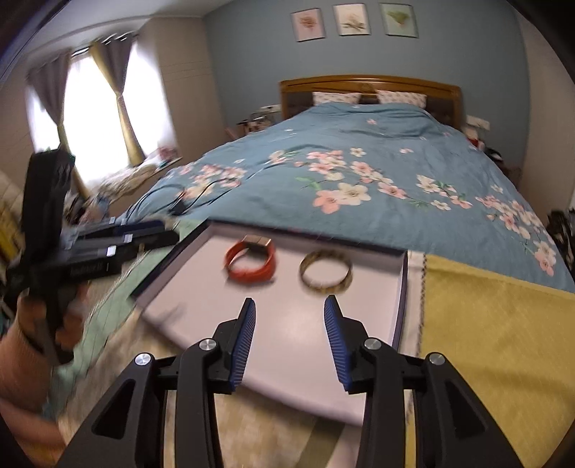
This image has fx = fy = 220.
Input: Distance between the surface at (x=392, y=313) and the surface at (x=232, y=210) please
Output: 0.453 metres
Input: How far does the surface at (x=449, y=206) sit from the surface at (x=388, y=409)?
Output: 0.623 metres
Input: I want to know how far the surface at (x=388, y=409) is from the camera.
Output: 0.046 metres
Input: Tell me if the surface at (x=170, y=128) is nearer to the camera than 1 metre. True or false?
Output: false
Input: Give the depth of the surface at (x=360, y=111) relative to the camera.
Output: 1.474 metres
Input: From this vantage point, how far off is the surface at (x=392, y=313)?
Output: 0.203 metres
Input: How far away from the viewer does the surface at (x=449, y=206) sit?
Output: 0.484 metres
